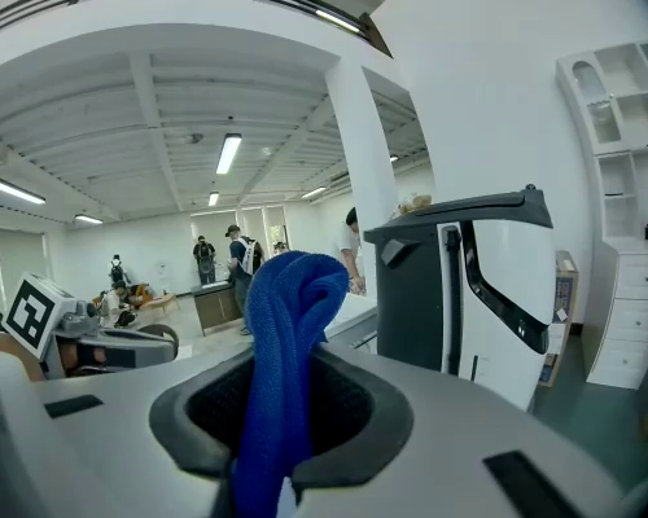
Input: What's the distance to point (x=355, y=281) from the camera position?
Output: 188.3 centimeters
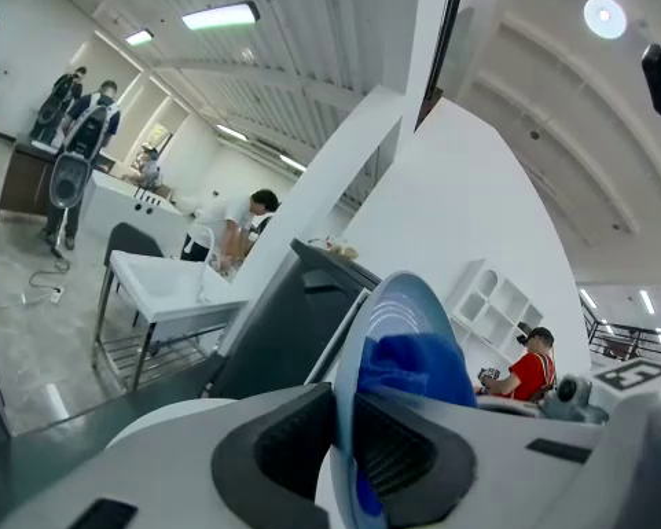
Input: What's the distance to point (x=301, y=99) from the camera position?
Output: 237.7 centimeters
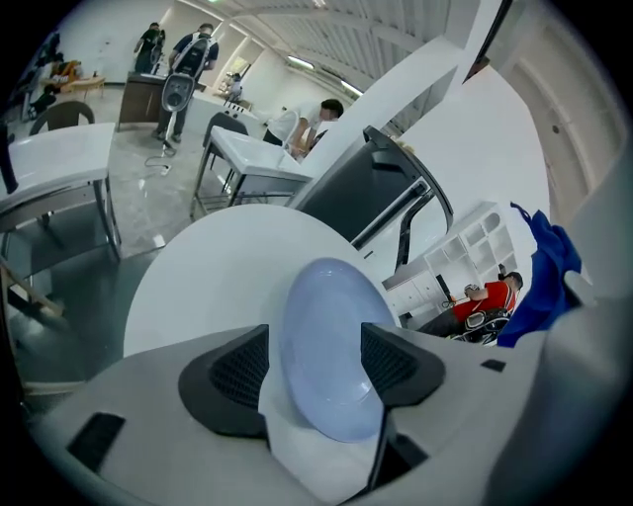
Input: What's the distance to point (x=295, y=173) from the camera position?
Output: 94.7 centimeters
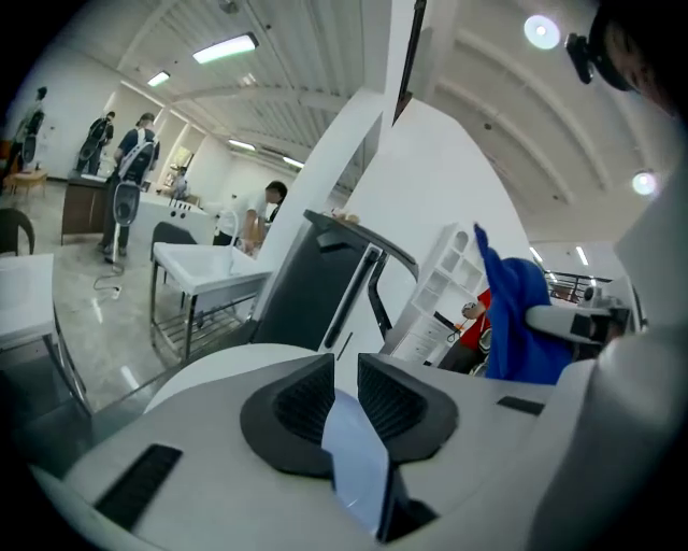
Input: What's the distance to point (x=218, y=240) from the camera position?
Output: 150.4 centimeters
